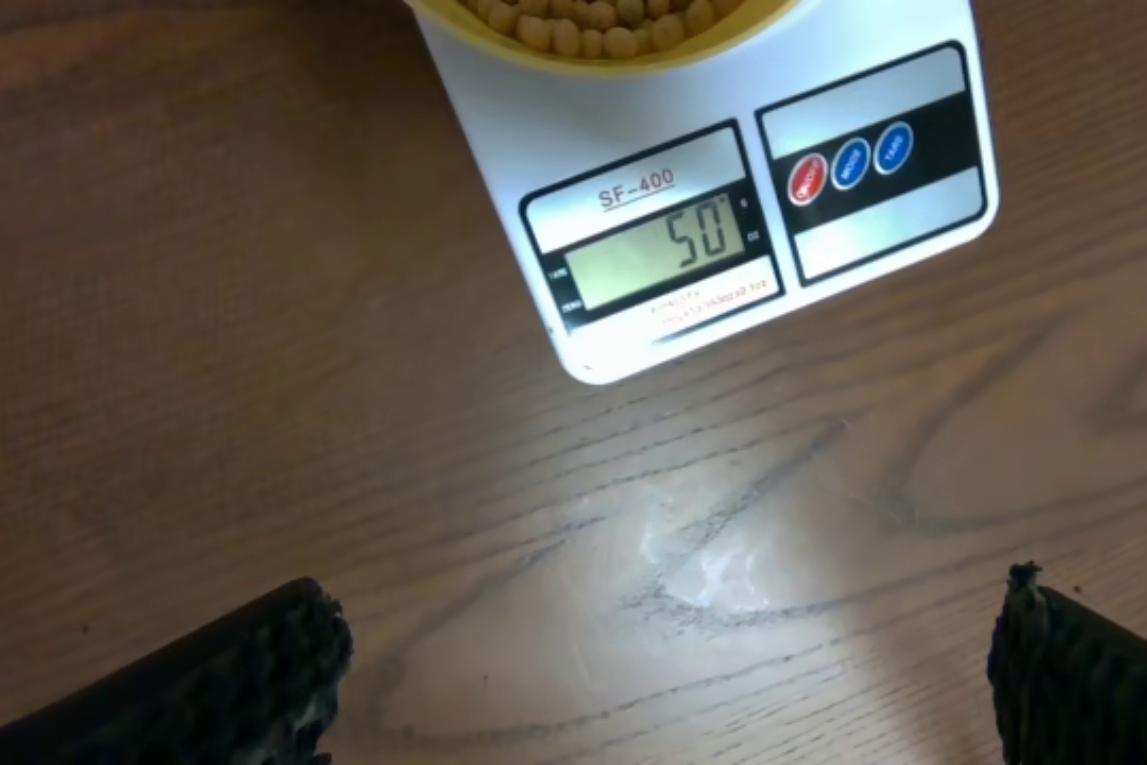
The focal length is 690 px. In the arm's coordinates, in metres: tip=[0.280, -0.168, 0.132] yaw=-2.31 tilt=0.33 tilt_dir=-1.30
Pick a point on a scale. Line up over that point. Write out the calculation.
Scale: at (718, 188)
Going straight down, the gripper lands at: (595, 409)
Error right in the image ≈ 0.035 m
Error up in the image ≈ 0.071 m
Image right, in the arm's axes = (cos(yaw), sin(yaw)) = (cos(-2.31), sin(-2.31)) = (-0.674, -0.739)
Image up, in the arm's axes = (-sin(yaw), cos(yaw)) = (0.739, -0.674)
Move = error right * image right + error up * image up = 0.035 * (-0.674, -0.739) + 0.071 * (0.739, -0.674) = (0.029, -0.074) m
New position = tip + move = (0.280, -0.168) + (0.029, -0.074) = (0.309, -0.242) m
Distance to move = sqrt(0.029^2 + (-0.074)^2) = 0.079 m
Already lined up (within 0.02 m)? 0.079 >= 0.02, so no
